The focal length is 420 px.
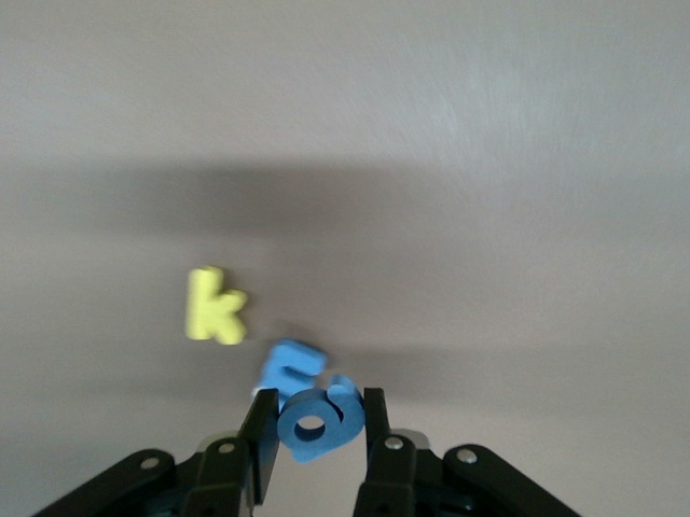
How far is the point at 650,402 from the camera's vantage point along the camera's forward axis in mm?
198

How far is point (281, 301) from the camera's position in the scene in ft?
0.625

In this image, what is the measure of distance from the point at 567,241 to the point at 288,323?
12.9 cm

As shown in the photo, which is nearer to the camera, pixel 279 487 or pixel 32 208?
pixel 32 208

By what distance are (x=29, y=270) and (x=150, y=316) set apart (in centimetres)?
5.8

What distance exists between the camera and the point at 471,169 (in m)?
0.174

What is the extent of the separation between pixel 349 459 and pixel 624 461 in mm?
137

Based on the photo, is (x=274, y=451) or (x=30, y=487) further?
(x=30, y=487)

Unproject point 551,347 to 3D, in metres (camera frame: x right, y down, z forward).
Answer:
(0.094, 0.040, 0.192)

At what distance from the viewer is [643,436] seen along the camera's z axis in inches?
7.96

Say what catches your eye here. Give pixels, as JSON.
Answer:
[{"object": "blue letter", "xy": [314, 422]}]

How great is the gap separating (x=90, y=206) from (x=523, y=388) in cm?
21.5

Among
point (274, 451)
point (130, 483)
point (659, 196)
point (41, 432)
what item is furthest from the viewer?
point (41, 432)

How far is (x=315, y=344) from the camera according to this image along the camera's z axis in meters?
0.195

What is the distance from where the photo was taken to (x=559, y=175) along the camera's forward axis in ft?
0.568

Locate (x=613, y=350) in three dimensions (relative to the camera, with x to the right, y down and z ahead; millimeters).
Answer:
(123, 42, 192)

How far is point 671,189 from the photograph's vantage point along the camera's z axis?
0.567 ft

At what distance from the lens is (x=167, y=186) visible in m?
0.179
